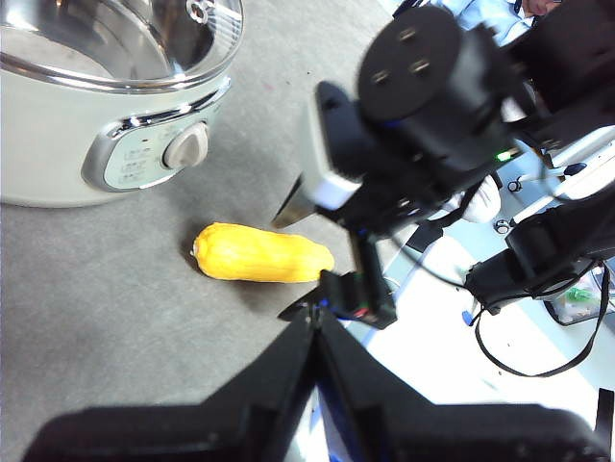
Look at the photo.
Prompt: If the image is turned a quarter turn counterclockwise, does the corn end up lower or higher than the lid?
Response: Higher

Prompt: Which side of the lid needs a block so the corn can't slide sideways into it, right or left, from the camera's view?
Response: Right

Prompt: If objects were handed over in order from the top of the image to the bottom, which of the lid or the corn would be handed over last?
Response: The corn

